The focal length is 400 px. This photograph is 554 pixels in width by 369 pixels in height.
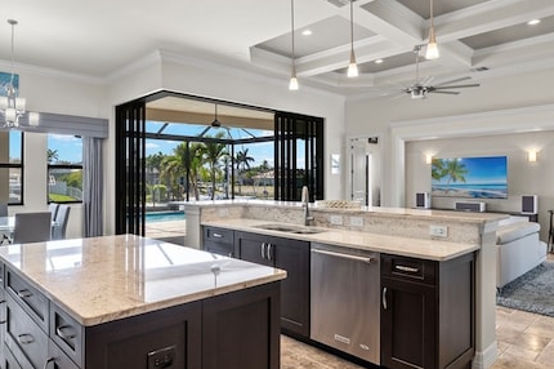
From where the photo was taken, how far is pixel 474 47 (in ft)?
22.1

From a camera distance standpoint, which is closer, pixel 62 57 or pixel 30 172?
pixel 62 57

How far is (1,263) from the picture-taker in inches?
81.9

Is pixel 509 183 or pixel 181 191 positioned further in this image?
pixel 181 191

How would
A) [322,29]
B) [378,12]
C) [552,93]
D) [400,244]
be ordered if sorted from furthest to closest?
[552,93], [322,29], [378,12], [400,244]

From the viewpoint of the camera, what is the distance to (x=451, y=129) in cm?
792

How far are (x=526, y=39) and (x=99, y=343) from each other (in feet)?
23.7

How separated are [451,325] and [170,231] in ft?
23.4

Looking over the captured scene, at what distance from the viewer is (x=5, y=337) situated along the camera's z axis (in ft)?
6.80

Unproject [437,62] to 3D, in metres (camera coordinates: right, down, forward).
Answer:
(2.53, -1.94, 6.64)

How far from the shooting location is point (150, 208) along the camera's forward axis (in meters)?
11.0

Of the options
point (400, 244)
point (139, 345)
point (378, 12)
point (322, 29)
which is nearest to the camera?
point (139, 345)

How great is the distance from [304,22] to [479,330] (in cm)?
354

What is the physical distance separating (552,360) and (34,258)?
138 inches

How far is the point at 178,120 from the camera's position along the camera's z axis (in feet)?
31.7

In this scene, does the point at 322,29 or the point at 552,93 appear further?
the point at 552,93

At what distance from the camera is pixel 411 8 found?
5.05m

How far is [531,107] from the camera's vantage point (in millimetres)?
7032

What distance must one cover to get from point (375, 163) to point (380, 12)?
20.4ft

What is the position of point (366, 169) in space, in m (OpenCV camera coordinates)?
(2.16, -0.36, 10.02)

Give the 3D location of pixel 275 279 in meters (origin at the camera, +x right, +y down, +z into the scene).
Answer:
(-0.01, 0.43, 1.81)

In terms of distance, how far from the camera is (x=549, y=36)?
6.24 metres

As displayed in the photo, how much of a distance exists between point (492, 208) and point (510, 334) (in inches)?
202
